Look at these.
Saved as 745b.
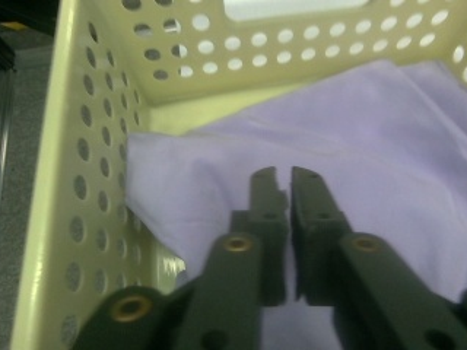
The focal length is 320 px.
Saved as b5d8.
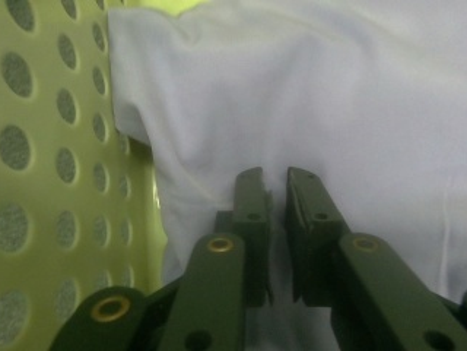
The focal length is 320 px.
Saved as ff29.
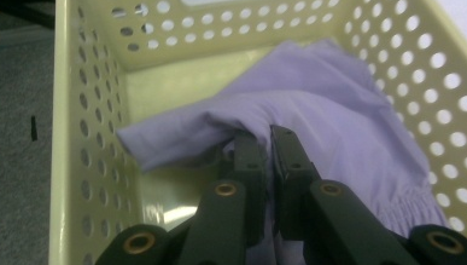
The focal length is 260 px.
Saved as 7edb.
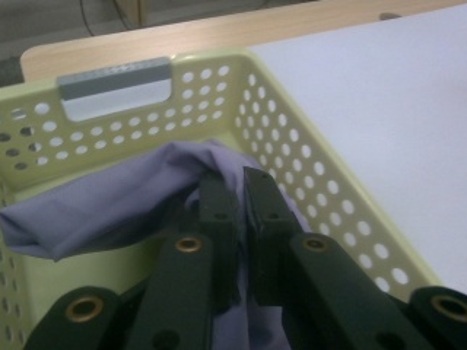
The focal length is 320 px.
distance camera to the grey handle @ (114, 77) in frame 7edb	20.8 cm
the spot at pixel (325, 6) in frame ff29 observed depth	21.1 cm
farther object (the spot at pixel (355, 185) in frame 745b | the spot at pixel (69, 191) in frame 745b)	the spot at pixel (355, 185) in frame 745b
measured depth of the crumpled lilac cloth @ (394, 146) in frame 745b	16.4 cm
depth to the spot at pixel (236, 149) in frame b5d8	10.1 cm
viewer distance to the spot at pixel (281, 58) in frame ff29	19.2 cm
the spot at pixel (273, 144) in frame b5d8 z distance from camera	10.2 cm
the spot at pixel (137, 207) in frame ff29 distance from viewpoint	17.1 cm
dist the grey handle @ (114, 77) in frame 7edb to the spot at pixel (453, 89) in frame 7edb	40.5 cm
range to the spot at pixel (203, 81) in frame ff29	21.5 cm
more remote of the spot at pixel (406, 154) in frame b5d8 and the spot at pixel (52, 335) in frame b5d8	the spot at pixel (406, 154) in frame b5d8
